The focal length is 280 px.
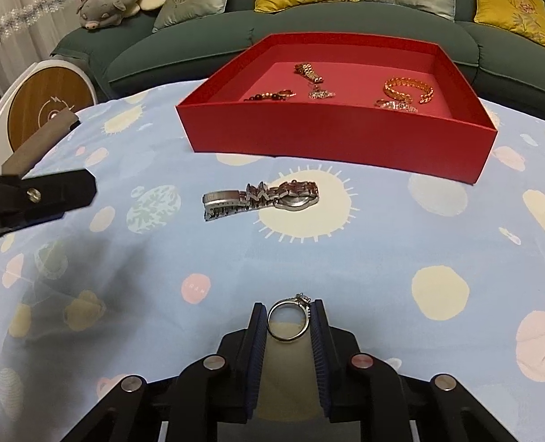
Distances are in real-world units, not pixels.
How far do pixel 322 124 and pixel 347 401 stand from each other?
0.536 ft

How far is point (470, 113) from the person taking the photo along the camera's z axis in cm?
17.1

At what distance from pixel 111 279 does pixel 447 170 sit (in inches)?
9.85

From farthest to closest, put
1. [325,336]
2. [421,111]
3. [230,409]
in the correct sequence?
[421,111] > [325,336] > [230,409]

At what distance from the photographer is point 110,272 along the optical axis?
0.559 feet

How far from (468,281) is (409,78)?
11.14 inches

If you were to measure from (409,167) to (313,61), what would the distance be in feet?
0.853

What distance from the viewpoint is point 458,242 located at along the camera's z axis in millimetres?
140

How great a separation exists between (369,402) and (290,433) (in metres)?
0.062

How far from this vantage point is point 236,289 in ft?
0.485

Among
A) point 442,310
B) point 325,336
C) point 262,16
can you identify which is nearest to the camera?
point 325,336

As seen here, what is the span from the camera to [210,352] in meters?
0.127

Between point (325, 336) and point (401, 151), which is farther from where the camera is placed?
point (401, 151)

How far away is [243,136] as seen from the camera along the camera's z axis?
20.7 cm

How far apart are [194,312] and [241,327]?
0.095 feet

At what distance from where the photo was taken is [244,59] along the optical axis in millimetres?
284

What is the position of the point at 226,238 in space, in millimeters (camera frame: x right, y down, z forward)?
(-29, 11, 173)

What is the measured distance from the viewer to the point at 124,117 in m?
0.341

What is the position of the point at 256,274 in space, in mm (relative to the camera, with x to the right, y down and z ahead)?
(-9, 30, 152)

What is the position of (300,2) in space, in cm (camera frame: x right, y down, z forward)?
(9.6, -86.7, 83.4)

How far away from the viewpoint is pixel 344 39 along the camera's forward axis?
12.13 inches

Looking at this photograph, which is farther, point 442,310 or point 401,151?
point 401,151

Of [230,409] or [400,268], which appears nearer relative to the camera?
[230,409]
